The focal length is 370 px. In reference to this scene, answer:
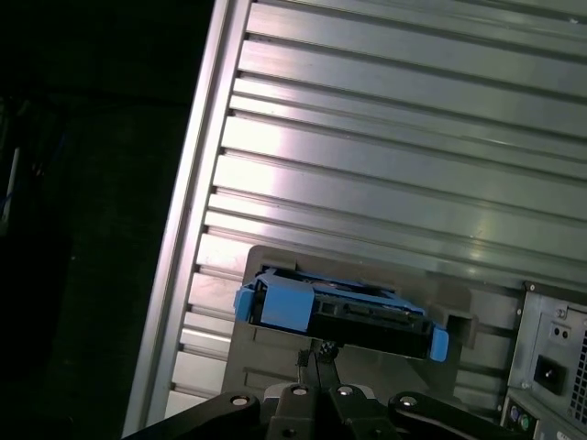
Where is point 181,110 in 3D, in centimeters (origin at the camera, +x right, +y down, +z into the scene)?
(-35.9, -37.1, 117.1)

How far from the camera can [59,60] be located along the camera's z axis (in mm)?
1203

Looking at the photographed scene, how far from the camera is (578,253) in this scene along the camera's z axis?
348 mm

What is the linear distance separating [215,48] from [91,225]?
1.02 meters

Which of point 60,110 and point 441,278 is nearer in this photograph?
point 441,278

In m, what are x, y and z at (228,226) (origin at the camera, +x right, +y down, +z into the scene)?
(-0.063, 0.002, 0.361)

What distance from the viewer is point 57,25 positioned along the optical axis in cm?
120.8

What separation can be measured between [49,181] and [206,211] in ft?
3.62

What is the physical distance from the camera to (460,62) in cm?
35.5

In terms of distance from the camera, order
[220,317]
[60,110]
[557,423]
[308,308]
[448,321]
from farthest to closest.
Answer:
[60,110] > [220,317] > [448,321] > [557,423] > [308,308]

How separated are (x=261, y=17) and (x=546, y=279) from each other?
382 mm

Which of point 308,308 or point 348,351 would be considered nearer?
point 308,308

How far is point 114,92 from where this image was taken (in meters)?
1.19

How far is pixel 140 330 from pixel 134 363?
0.11 m

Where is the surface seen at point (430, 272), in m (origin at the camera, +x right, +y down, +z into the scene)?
(0.135, 0.046, 0.353)

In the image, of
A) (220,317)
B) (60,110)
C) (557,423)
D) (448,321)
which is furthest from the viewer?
(60,110)

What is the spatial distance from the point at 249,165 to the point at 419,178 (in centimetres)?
16.8

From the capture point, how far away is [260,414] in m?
0.11

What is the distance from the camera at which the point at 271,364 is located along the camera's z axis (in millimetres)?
344

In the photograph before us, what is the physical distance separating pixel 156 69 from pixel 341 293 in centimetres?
120.2

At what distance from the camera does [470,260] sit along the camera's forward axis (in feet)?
1.16

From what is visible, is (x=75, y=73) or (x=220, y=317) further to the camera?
(x=75, y=73)

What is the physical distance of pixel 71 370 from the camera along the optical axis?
1163 millimetres
